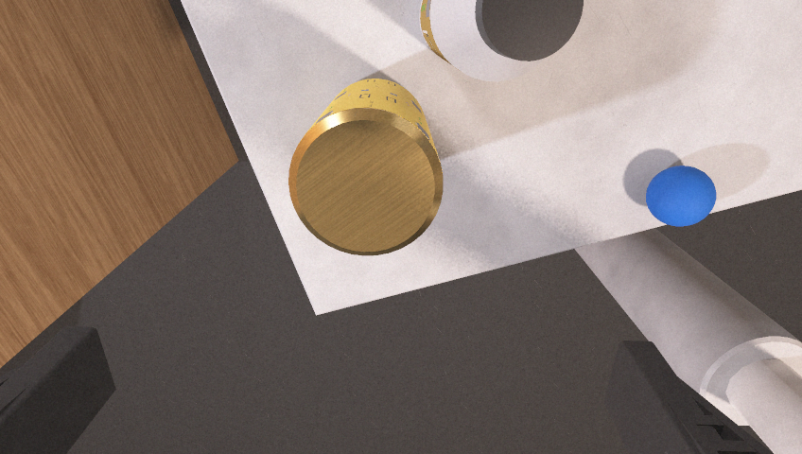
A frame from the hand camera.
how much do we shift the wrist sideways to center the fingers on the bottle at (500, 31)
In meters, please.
To be in line with the bottle at (500, 31), the fingertips should slide 0.038 m to the right.
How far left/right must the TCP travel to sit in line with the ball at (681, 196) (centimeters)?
The side offset from the fingertips to the ball at (681, 196) works out to 17.9 cm to the right.
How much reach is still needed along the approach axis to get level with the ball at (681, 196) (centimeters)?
The along-axis distance from the fingertips to the ball at (681, 196) works out to 19.8 cm.
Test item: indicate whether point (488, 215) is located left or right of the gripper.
In the photo, point (488, 215) is found to the right of the gripper.
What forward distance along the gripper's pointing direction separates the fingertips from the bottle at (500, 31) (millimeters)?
Looking down the gripper's axis, the fingertips are behind the bottle at (500, 31) by 76 mm.
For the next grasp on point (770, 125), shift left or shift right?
Relative to the end effector, point (770, 125) falls on the right.
